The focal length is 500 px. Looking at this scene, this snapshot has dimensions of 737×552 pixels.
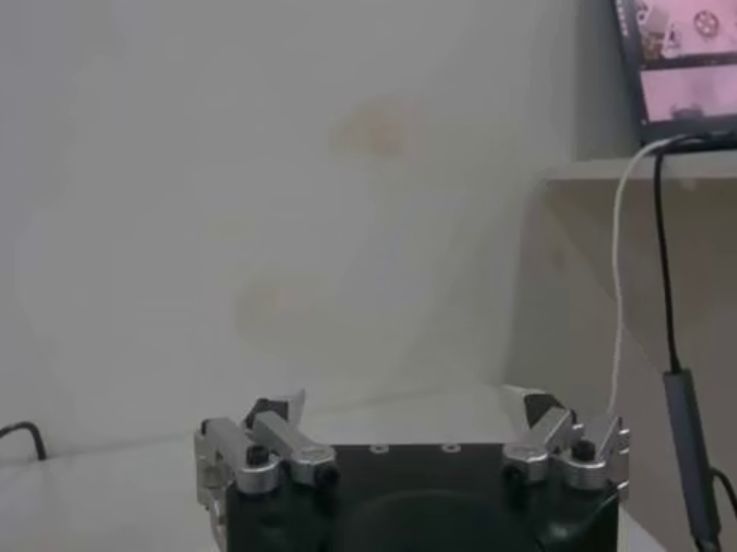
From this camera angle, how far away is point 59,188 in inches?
20.35

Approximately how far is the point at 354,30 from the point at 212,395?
43.8 centimetres

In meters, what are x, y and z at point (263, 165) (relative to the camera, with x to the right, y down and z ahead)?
(-0.114, -0.120, 0.545)

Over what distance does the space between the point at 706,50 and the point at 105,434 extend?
31.54 inches

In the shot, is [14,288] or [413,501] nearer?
[413,501]

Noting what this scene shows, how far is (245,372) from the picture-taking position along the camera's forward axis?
0.57 metres

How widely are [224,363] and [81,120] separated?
0.29 m

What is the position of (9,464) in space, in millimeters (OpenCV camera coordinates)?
(-391, 205, 539)

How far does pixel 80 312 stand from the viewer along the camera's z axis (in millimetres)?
536

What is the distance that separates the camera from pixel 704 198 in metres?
0.63

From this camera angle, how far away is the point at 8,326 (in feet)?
1.73

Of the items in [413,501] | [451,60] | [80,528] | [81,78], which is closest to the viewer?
[413,501]

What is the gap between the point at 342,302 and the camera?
57.9 cm

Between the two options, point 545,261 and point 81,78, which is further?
point 545,261

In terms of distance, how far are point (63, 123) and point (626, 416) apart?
2.523ft

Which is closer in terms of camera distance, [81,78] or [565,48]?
[81,78]

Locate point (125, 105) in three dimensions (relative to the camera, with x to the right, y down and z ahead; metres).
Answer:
(-0.251, -0.175, 0.516)

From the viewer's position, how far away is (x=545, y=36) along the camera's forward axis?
0.58 metres

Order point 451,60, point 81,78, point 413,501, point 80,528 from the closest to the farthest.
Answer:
point 413,501
point 80,528
point 81,78
point 451,60

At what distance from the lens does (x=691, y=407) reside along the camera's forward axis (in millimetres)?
364

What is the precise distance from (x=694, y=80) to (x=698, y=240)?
0.21m

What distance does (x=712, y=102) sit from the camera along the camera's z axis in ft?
1.79

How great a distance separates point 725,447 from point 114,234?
86.6cm
